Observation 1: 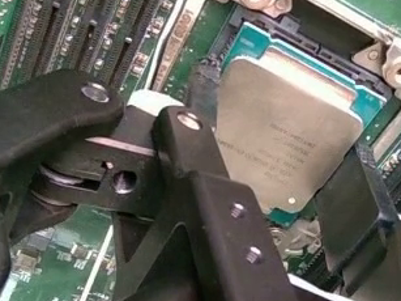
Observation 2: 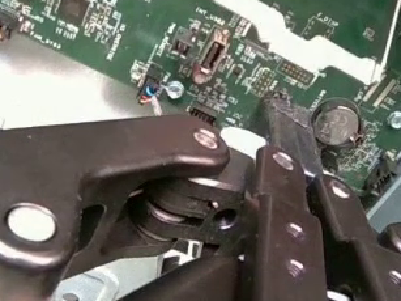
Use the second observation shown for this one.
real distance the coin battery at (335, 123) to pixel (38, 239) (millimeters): 179
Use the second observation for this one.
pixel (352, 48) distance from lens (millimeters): 216
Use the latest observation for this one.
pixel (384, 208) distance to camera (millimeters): 243
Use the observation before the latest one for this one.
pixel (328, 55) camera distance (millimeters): 142
